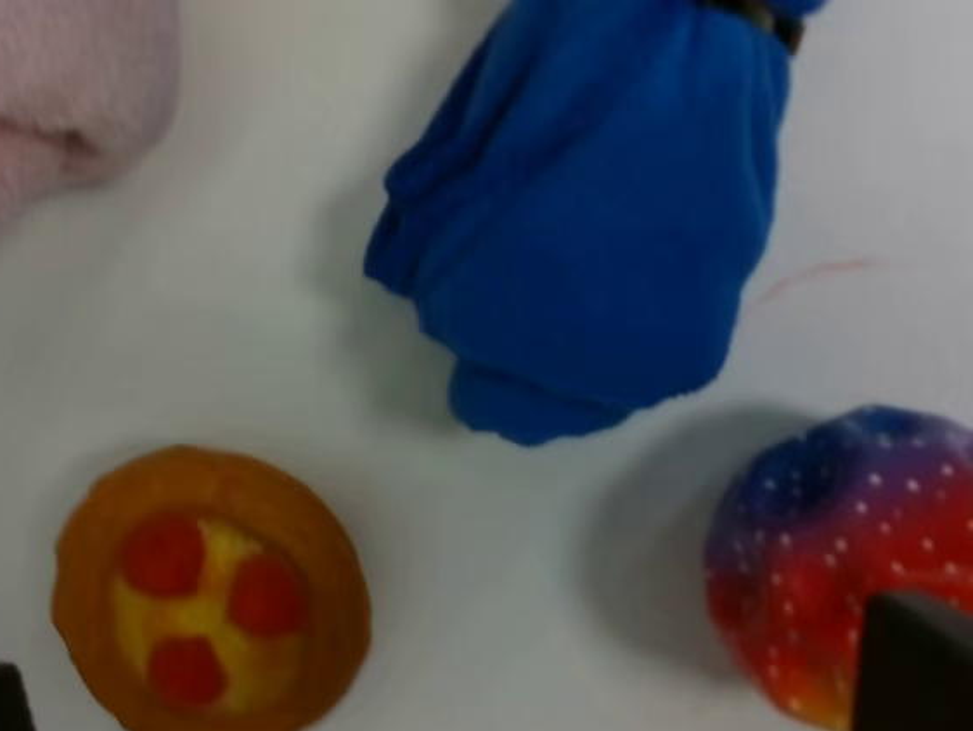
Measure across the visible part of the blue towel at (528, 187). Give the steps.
Real span ≈ 7.0 cm
Edges: (402, 157), (763, 244)
Apparent span = √((763 − 402)² + (244 − 157)²) = 371 px
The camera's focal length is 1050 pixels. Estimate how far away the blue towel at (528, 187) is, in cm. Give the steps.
Distance = focal length × real span / apparent span = 1050 × 7.0 / 371 = 19.8 cm
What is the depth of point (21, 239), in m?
0.260
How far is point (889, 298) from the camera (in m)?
0.236
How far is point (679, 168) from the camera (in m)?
0.185
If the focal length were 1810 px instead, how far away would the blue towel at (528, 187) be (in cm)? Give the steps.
Distance = focal length × real span / apparent span = 1810 × 7.0 / 371 = 34.2 cm
